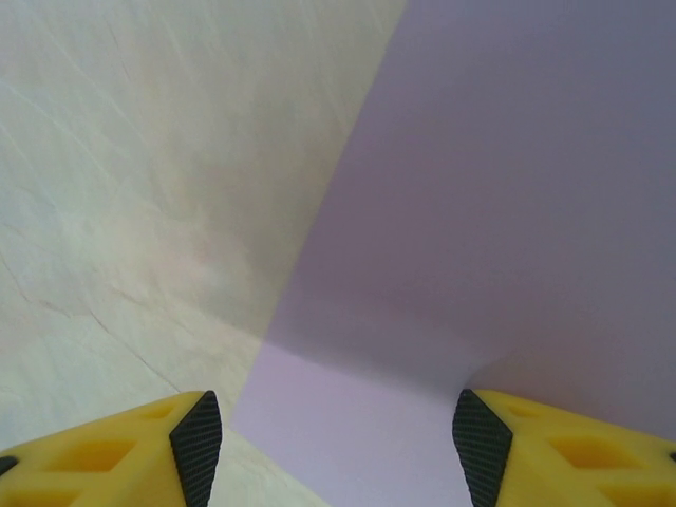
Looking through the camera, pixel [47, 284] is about 0.142 m away.
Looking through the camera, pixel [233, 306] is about 0.110 m away.
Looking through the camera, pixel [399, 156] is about 0.082 m away.
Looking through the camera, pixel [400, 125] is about 0.080 m away.
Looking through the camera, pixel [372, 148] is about 0.084 m away.
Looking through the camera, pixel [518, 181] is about 0.075 m away.
